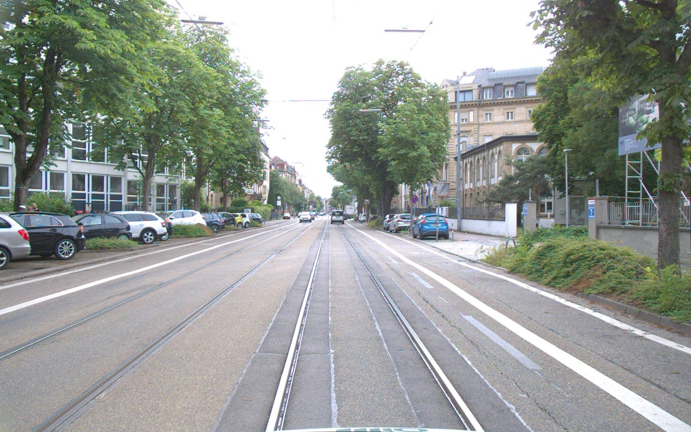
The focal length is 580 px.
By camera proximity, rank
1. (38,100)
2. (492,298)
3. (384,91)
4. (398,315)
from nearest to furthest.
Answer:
(398,315)
(492,298)
(38,100)
(384,91)

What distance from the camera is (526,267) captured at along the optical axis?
15.4 m

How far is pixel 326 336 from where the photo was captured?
7.17 meters

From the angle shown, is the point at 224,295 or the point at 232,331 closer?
the point at 232,331

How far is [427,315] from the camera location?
28.8 ft

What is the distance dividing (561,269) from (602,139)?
2156cm

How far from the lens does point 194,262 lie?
17.7 m

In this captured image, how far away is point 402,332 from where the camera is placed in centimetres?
739

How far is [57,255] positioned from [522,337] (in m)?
15.5

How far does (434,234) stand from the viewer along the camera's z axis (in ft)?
111

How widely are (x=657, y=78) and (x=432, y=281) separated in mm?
5796

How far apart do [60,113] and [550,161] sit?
34.6 m

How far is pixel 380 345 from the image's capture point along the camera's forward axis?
21.6 ft

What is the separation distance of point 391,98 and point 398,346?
55255 millimetres

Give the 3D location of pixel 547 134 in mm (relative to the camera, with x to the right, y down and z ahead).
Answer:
(14519, -5501, 43020)

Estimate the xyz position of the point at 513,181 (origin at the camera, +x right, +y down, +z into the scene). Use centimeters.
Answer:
(1469, -265, 5281)

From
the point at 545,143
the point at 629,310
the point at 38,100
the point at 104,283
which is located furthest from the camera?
the point at 545,143

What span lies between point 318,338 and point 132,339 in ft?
7.30

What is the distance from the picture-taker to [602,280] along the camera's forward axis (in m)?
11.6

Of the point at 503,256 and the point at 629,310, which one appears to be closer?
the point at 629,310

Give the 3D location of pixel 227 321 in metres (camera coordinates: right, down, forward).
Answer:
(-1.71, 1.43, 8.05)

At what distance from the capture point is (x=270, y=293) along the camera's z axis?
1073cm

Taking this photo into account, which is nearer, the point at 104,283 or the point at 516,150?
the point at 104,283
